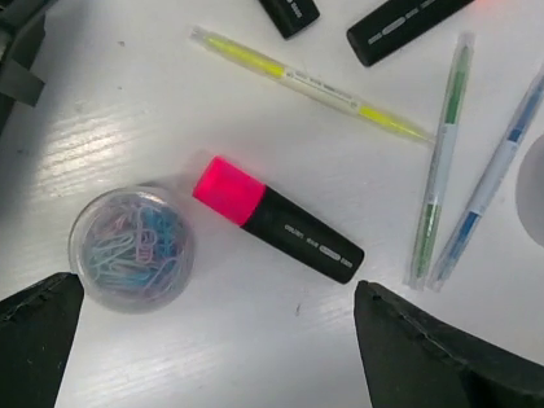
the pink highlighter grasp width: 26 millimetres
measured distance the pink highlighter near (227,189) to the pen near (503,157): 172 millimetres
longest extent of the pink highlighter: 104 millimetres
